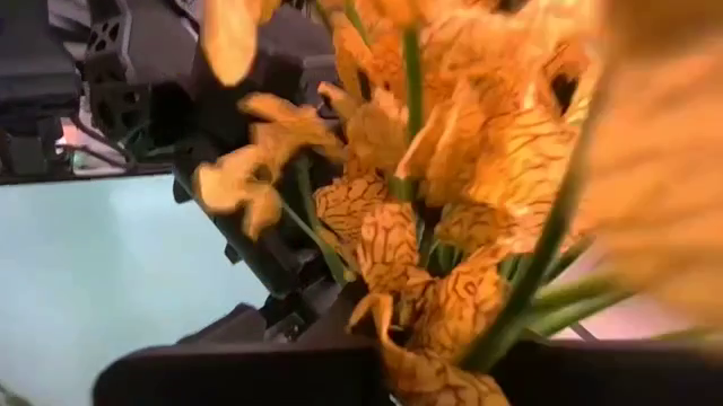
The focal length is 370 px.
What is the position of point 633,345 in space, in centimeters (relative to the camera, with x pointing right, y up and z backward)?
(2.7, -1.5, -3.7)

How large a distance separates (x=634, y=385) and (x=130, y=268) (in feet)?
1.19

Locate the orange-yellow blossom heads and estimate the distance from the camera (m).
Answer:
(452, 305), 0.070 m

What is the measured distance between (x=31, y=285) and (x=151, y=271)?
8.1 cm

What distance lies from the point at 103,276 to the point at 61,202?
0.370 feet

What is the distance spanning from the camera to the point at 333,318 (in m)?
0.07

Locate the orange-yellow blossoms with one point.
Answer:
(395, 238)

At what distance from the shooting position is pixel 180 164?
0.18 meters

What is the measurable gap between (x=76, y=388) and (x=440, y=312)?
0.900ft

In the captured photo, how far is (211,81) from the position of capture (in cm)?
16.5

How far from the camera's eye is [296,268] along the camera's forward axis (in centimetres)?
16.4

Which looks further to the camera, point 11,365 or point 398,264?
point 11,365

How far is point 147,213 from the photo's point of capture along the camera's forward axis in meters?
0.37

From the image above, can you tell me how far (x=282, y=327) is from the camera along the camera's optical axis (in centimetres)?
16.7

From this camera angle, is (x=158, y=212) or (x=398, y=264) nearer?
(x=398, y=264)

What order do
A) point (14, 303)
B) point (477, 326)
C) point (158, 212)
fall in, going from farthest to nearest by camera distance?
point (158, 212) → point (14, 303) → point (477, 326)

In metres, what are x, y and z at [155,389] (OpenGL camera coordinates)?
(-0.021, -0.018, -0.036)

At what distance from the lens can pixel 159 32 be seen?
0.519 ft

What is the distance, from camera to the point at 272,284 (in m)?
0.16
